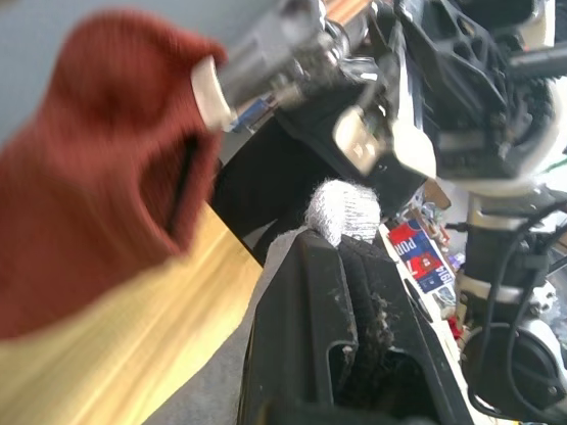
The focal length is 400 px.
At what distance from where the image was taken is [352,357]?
0.060 metres

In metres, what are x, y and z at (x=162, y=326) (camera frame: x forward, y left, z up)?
(0.393, 0.117, -0.111)

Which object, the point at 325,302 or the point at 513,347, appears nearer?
the point at 325,302

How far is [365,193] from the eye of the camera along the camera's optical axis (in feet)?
0.347

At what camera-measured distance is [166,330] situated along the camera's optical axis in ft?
1.290

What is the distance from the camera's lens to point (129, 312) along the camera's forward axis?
14.87 inches

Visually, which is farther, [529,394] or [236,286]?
[236,286]

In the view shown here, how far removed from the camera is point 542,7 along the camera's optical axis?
0.156 m

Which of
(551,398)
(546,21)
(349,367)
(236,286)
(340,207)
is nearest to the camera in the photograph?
(349,367)

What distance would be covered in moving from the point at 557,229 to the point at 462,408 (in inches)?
9.80

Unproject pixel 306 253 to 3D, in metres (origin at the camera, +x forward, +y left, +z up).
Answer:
(0.076, -0.004, -0.008)

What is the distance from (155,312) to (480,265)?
298mm

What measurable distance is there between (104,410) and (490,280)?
0.292 m

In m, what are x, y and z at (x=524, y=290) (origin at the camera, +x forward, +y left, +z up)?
(0.266, -0.163, -0.053)

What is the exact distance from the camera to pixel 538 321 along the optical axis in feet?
0.907

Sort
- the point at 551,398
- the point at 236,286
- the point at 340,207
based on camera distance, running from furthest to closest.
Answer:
the point at 236,286, the point at 551,398, the point at 340,207

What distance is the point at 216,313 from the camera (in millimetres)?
460

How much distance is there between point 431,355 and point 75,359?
0.321m

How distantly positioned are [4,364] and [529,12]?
1.159ft

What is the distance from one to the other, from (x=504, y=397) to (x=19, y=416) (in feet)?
1.067

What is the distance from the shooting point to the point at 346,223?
9.5cm

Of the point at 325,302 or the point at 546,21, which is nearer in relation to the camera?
the point at 325,302

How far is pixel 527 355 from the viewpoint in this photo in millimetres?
269
